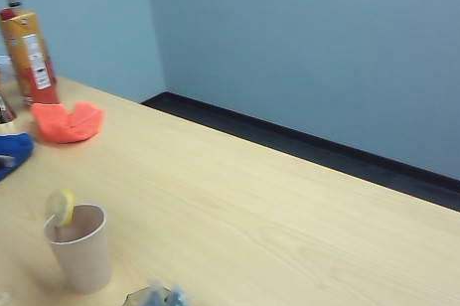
which is deeper the cup near 77,243 or the orange cloth near 60,127
=> The orange cloth, by depth.
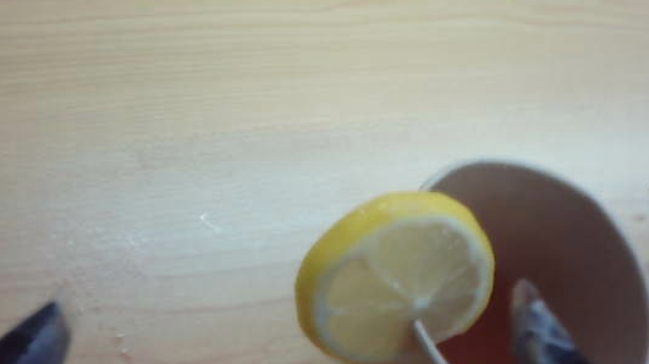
which is deeper the cup near 554,237 or the lemon slice near 407,258
=> The cup, by depth.
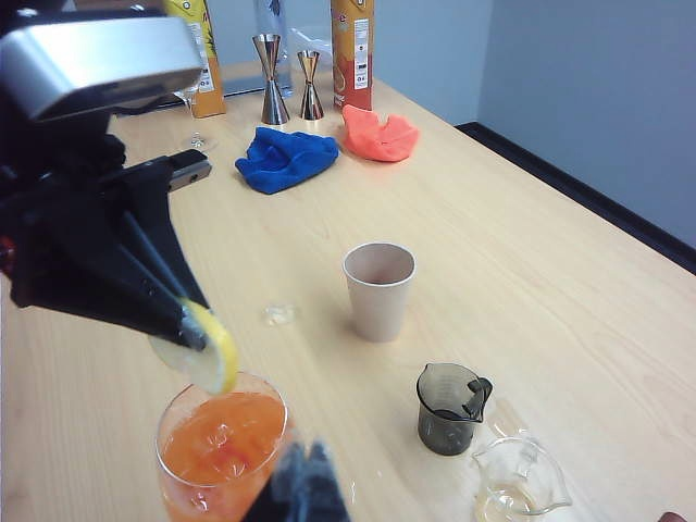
which is deeper the cup near 377,269 or the lemon slice near 211,369
=> The cup, by depth.
